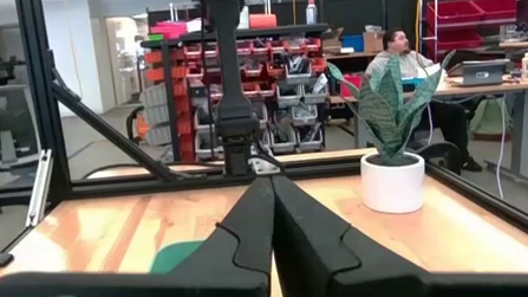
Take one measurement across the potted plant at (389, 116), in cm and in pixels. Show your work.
Physical size ~ 23.0 cm
Edge pixels: (389, 60), (389, 212)
Size in the image = 212 - 60 = 152 px
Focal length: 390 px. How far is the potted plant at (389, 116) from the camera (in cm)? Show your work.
Distance from the camera = focal length * physical size / size in the image = 390 * 23.0 / 152 = 59.0 cm
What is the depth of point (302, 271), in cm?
7.3
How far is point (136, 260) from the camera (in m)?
0.52
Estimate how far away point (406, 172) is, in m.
0.58
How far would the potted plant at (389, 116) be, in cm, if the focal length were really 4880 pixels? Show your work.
Distance from the camera = focal length * physical size / size in the image = 4880 * 23.0 / 152 = 738.4 cm
